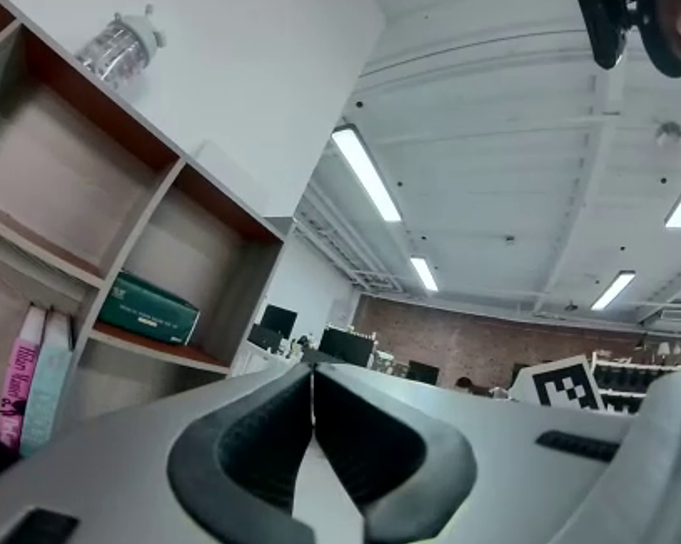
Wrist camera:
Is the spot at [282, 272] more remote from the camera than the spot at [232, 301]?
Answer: yes
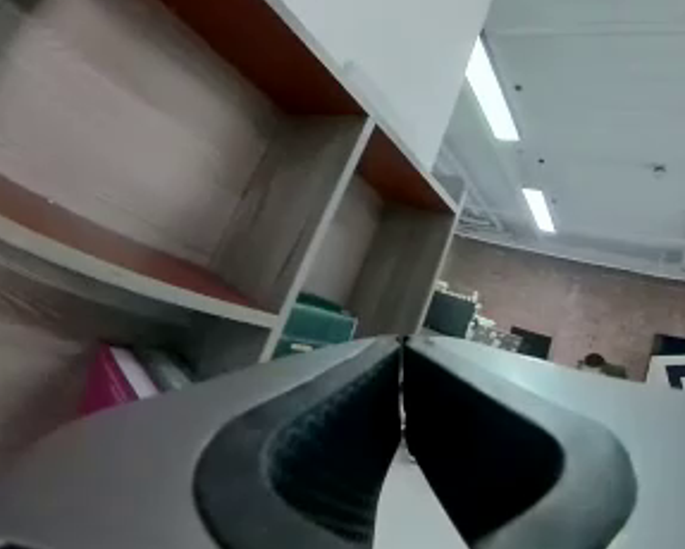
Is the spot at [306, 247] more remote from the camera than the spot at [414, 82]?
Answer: no
